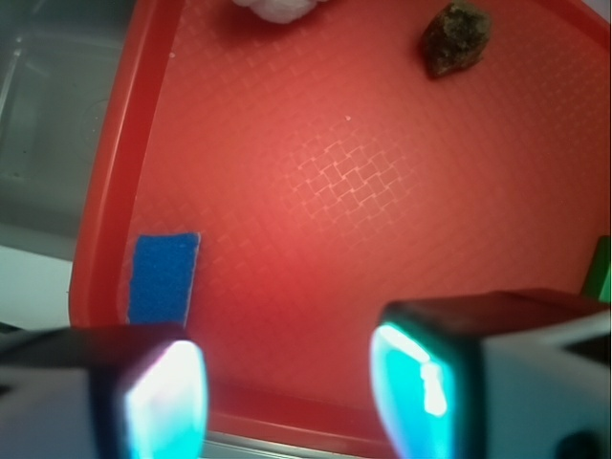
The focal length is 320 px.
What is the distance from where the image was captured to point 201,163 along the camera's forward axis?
0.16m

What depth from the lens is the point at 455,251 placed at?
16.9 cm

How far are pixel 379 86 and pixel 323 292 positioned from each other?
0.372 feet

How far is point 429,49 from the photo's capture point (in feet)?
0.51

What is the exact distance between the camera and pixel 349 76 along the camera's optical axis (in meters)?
0.17

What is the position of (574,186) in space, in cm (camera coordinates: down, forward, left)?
(-2.8, 17.1, -16.7)

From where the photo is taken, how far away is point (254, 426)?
0.495ft

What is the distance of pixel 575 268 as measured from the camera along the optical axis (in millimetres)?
171

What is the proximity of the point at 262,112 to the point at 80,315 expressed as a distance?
13.6cm

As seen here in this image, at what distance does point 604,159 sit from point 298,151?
189mm

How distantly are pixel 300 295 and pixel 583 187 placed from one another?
179 mm

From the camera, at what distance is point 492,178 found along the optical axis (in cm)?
16.9

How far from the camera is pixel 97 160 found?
14.6 cm

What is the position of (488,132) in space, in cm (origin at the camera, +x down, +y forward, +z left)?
(-5.6, 16.8, -10.9)

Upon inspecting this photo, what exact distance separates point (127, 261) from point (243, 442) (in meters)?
0.12

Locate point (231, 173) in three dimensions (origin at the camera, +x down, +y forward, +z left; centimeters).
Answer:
(-3.1, 16.4, 3.0)

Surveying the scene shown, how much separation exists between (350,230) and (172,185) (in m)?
0.10

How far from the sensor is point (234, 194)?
164mm
